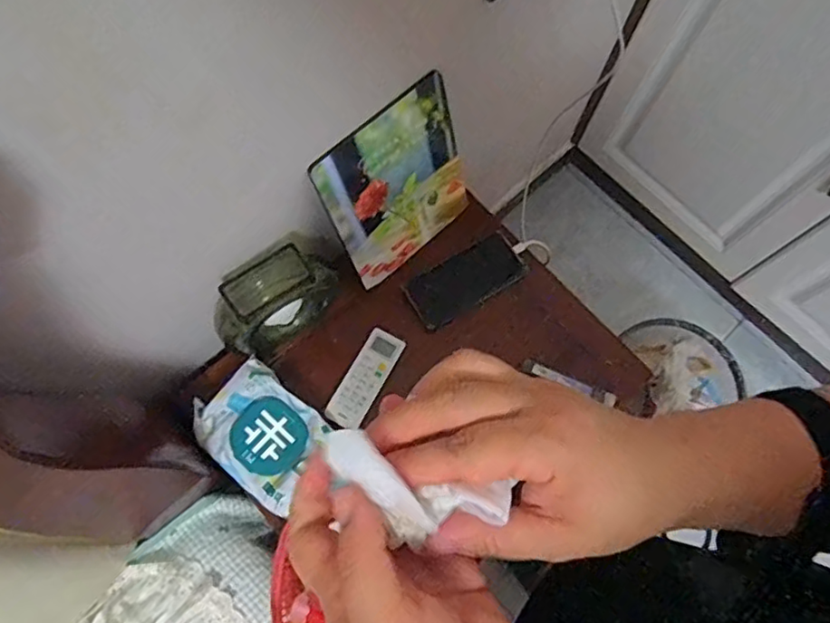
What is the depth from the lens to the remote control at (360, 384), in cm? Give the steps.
Opposite edges: (390, 334), (338, 425)
True size across the view ≈ 13.9 cm
Apparent size = √((390 - 338)² + (425 - 334)²) = 105 px
Focal length ≈ 610 px
Depth = focal length × true size / apparent size = 610 × 13.9 / 105 = 80.8 cm
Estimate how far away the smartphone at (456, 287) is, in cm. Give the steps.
Opposite edges: (413, 310), (513, 250)
True size across the view ≈ 16.6 cm
Apparent size = √((513 - 413)² + (310 - 250)²) = 117 px
Depth = focal length × true size / apparent size = 610 × 16.6 / 117 = 86.5 cm
